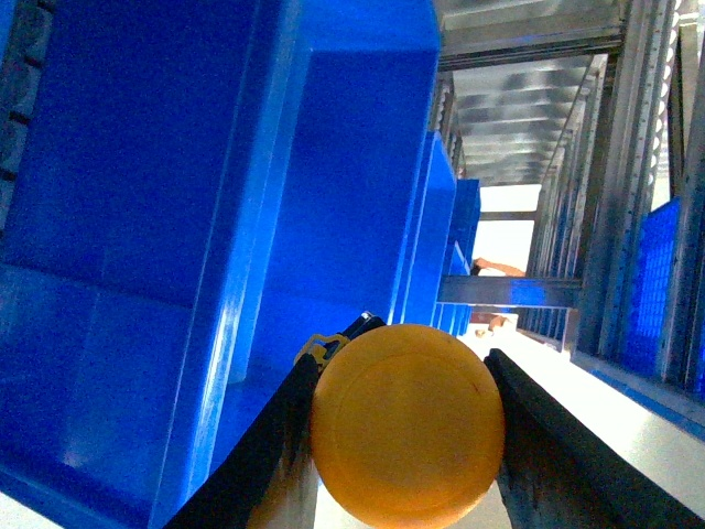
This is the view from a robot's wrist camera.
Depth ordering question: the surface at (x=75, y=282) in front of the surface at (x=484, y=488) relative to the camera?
no

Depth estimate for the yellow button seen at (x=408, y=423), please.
81 mm, roughly.

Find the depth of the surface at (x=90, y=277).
The camera is 223 mm from the surface at (x=90, y=277).

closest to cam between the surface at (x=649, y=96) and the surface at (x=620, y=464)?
It looks like the surface at (x=620, y=464) is nearer.

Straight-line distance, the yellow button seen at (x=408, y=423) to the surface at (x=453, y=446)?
Somewhere around 9 mm.

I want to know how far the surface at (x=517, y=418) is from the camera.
The camera is 89 mm from the surface at (x=517, y=418).

